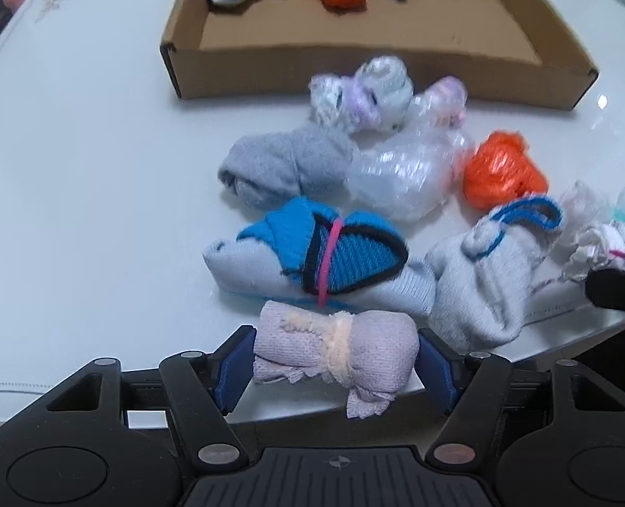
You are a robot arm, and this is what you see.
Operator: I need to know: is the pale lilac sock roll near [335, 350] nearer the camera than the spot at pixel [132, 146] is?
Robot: yes
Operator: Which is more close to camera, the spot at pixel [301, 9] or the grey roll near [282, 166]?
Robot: the grey roll near [282, 166]
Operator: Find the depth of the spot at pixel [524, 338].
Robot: 19.1 cm
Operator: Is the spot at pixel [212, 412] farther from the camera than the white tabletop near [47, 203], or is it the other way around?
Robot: the white tabletop near [47, 203]
